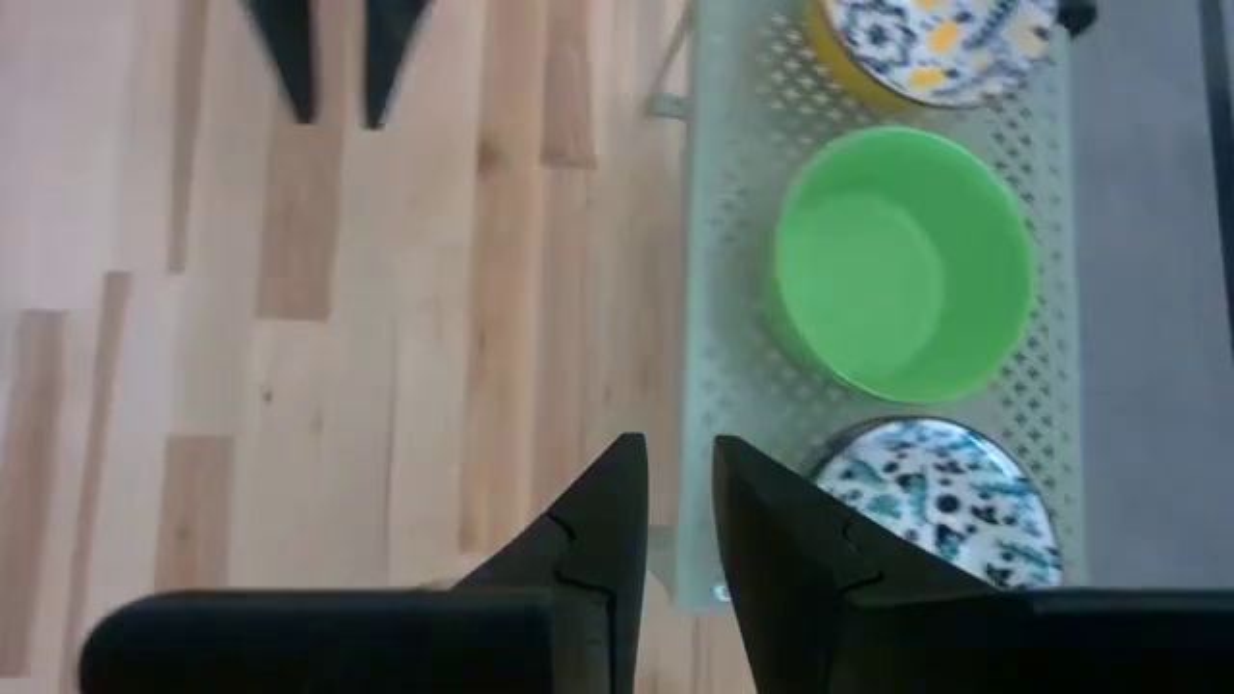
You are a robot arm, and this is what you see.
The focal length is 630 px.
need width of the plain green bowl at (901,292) Approx. 12 centimetres
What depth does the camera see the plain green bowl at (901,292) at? Approx. 31 centimetres
